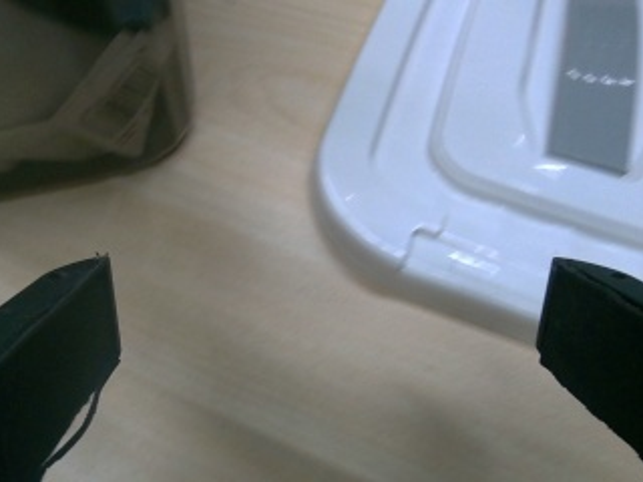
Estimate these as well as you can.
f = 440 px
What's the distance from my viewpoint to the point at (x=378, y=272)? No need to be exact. 14 centimeters
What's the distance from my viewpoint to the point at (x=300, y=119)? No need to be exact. 17 centimeters
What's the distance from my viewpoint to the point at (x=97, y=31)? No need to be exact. 11 centimeters
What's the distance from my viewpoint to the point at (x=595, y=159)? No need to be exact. 15 centimeters
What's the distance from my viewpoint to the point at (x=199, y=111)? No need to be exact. 17 centimeters
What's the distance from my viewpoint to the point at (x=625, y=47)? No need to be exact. 18 centimeters
